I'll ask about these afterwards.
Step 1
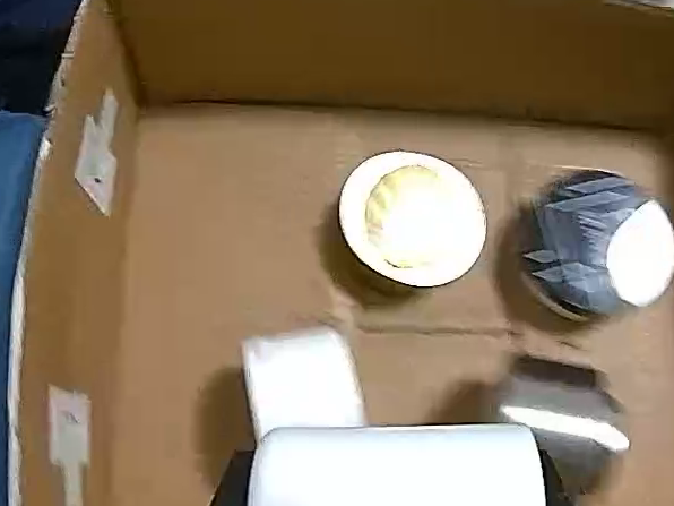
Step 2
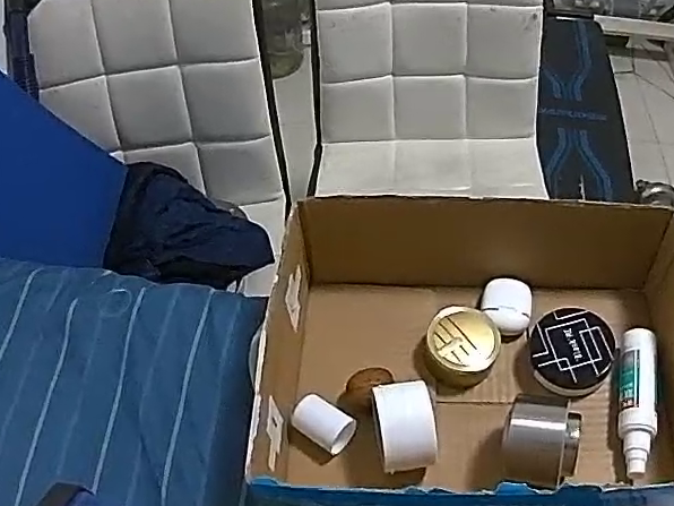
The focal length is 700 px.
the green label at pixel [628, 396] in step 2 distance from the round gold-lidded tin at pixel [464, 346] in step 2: 0.14 m
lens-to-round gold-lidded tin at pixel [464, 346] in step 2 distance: 0.57 m
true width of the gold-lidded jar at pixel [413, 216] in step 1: 0.07 m
